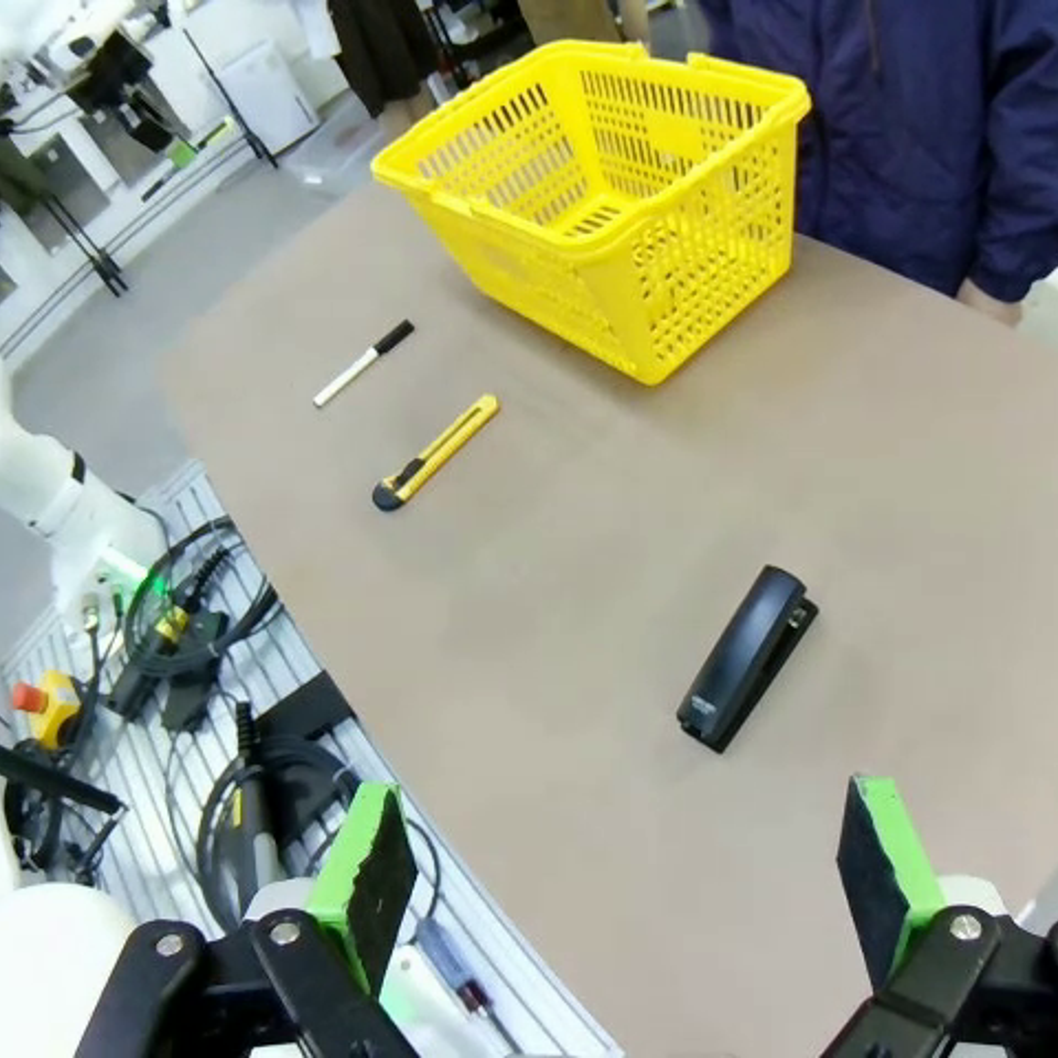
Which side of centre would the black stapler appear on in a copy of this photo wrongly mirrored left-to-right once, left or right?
left

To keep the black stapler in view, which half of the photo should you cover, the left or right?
left

